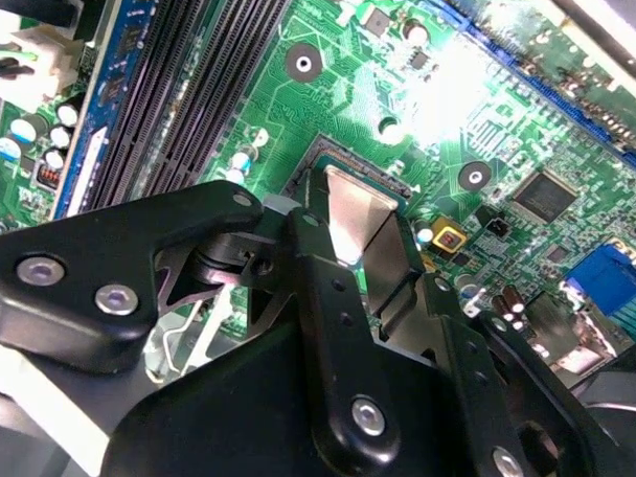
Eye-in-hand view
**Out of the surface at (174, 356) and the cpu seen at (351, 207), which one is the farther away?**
surface at (174, 356)

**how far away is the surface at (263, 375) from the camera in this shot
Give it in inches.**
2.7

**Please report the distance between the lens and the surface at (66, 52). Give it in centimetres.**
12.1

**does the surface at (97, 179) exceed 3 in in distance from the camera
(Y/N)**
Y

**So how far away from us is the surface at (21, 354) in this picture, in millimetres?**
62

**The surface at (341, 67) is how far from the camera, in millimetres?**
136

